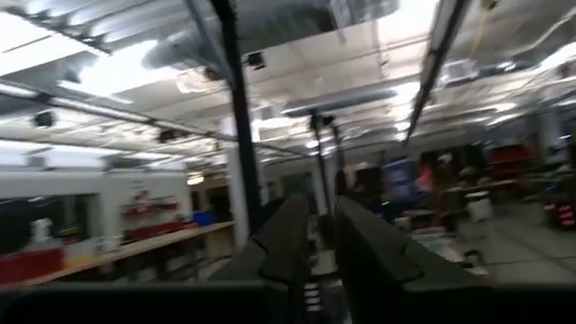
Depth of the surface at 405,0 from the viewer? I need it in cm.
Close to 244.4 centimetres.
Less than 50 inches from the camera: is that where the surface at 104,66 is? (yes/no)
No
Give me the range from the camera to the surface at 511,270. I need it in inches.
Maybe 153.4 inches.
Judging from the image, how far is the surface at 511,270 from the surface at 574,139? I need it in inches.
Somewhere around 111.2 inches.
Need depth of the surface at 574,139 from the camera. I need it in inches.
Close to 207.0 inches.
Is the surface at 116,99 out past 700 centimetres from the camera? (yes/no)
No
